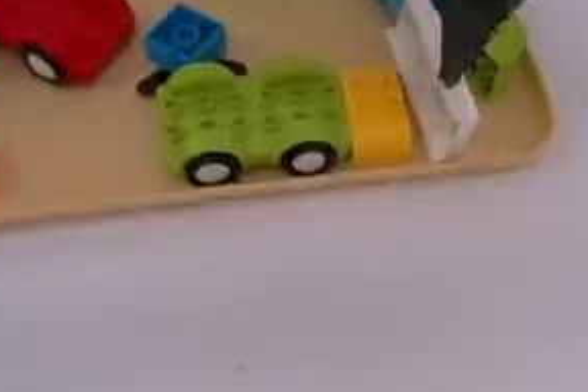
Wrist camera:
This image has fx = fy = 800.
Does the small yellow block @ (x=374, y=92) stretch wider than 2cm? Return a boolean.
true
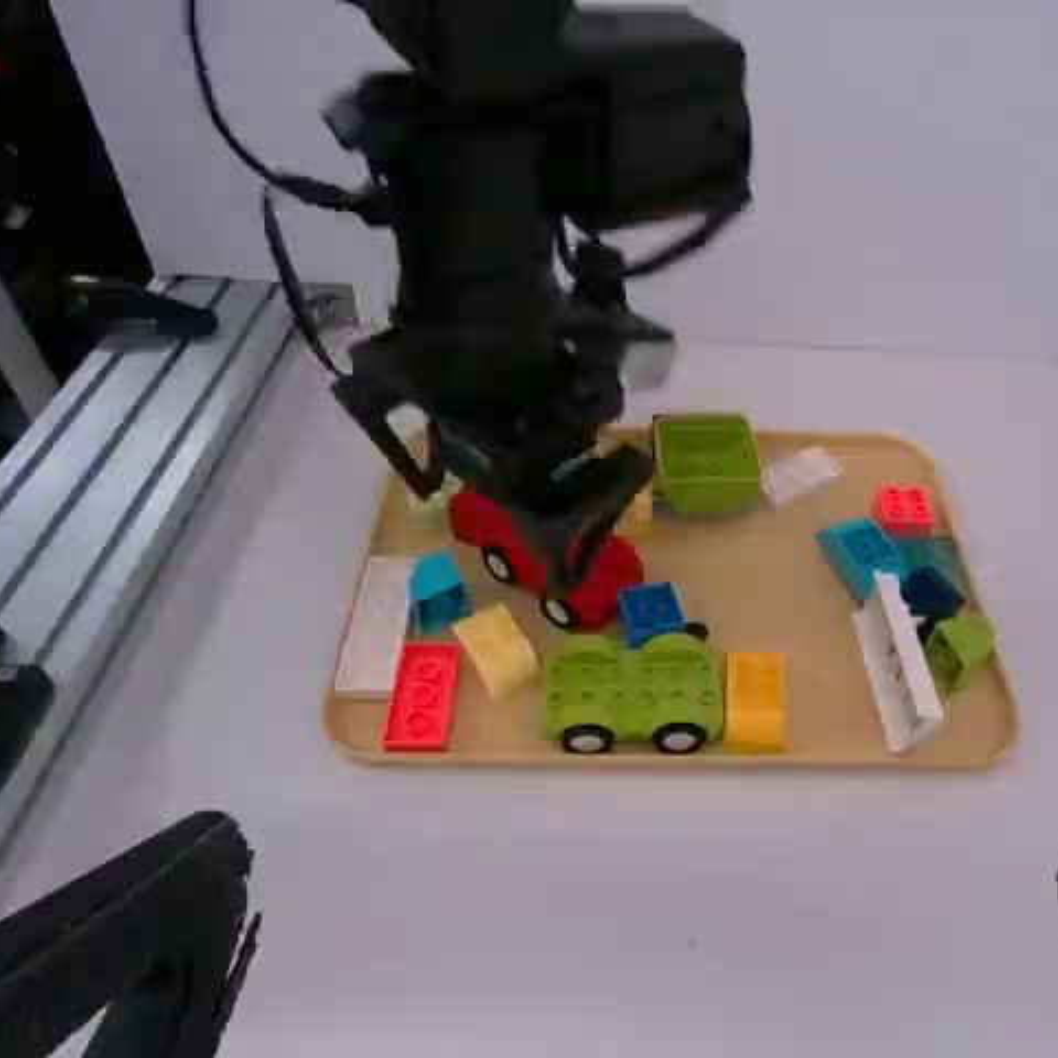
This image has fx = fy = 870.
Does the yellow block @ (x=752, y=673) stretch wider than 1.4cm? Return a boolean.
true
